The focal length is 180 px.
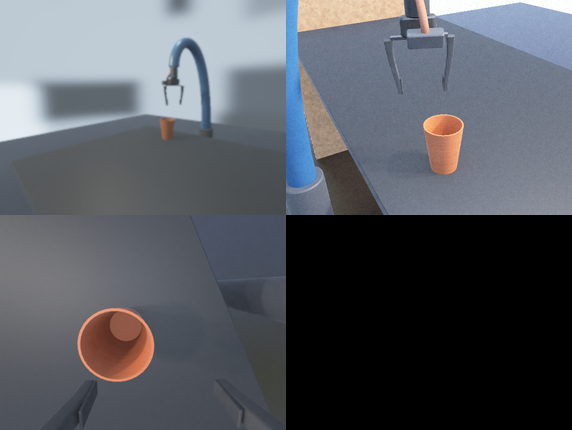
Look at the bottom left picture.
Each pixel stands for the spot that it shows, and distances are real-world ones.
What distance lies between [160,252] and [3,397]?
391 millimetres

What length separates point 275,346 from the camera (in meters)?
1.229

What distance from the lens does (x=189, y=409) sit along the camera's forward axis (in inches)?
13.83

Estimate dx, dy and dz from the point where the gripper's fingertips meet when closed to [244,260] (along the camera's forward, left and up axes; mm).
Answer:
(995, -606, 421)

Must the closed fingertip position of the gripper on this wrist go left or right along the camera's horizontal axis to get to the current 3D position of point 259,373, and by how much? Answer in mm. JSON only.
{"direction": "right", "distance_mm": 791}

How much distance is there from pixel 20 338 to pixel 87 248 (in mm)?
197

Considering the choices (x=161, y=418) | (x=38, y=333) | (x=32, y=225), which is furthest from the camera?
(x=161, y=418)

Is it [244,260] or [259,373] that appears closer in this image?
[244,260]

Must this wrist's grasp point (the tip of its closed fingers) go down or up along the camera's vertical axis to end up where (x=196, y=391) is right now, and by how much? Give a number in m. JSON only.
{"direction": "down", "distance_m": 0.083}

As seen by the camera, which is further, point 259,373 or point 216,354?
point 259,373

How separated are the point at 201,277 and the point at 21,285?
29.9 cm

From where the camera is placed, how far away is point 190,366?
1.096 feet

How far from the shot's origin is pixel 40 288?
0.310 meters

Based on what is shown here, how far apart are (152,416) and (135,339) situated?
6.29 inches

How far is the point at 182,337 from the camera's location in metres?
0.323

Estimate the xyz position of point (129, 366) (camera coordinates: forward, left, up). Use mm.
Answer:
(240, 18, -57)

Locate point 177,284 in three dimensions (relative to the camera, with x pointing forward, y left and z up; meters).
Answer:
(0.305, -0.058, 0.063)

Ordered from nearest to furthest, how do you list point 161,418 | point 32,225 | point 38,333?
point 32,225 → point 38,333 → point 161,418

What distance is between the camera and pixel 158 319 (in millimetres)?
318

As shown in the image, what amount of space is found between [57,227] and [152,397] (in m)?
0.331

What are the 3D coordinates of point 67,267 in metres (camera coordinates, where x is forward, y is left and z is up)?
(0.302, 0.124, 0.090)

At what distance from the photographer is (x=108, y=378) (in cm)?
21.8

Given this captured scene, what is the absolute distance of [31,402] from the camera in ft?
1.158

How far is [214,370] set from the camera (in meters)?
0.335

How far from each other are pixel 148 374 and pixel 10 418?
28.4 centimetres

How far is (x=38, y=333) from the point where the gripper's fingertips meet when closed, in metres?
0.277
